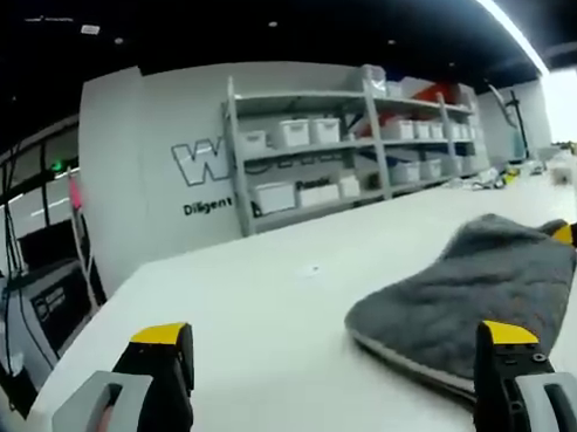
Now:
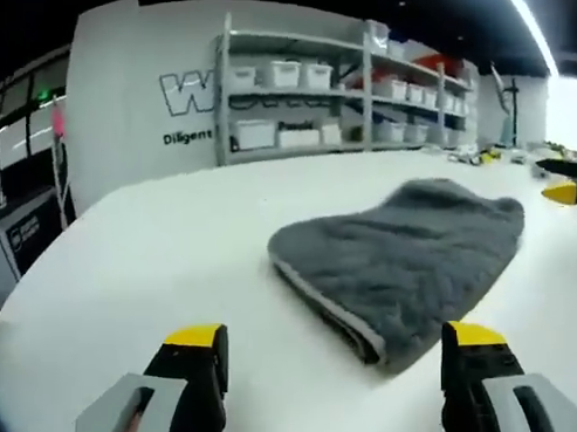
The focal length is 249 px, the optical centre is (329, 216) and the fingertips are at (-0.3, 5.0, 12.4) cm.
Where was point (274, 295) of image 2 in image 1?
[370, 375]
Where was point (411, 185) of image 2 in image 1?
[465, 230]
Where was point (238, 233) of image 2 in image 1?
[300, 311]
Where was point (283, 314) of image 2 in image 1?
[388, 393]
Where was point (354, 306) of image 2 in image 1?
[466, 371]
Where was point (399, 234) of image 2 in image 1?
[475, 286]
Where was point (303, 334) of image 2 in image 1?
[418, 410]
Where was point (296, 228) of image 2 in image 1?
[373, 301]
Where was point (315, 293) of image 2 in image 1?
[421, 367]
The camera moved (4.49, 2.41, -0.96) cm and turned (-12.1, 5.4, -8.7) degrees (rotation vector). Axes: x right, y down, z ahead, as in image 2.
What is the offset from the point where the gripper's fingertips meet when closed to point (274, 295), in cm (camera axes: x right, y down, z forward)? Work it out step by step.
In image 1: (370, 375)
Lens distortion: too large to triangulate
Depth ≈ 20.0 cm
Right of the camera ≈ -4.7 cm
Down from the camera ≈ 6.7 cm
From the fingertips = (right, down, depth) − fingertips = (-4.7, 6.7, 20.0) − (-0.3, 5.0, 12.4) = (-4.4, 1.7, 7.6) cm
Between the fingers? no
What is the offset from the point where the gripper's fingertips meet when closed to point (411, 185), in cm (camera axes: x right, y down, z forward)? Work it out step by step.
In image 1: (465, 230)
Lens distortion: too large to triangulate
Depth ≈ 33.7 cm
Right of the camera ≈ 11.6 cm
Down from the camera ≈ -4.4 cm
From the fingertips = (right, down, depth) − fingertips = (11.6, -4.4, 33.7) − (-0.3, 5.0, 12.4) = (11.9, -9.4, 21.3) cm
Between the fingers? no
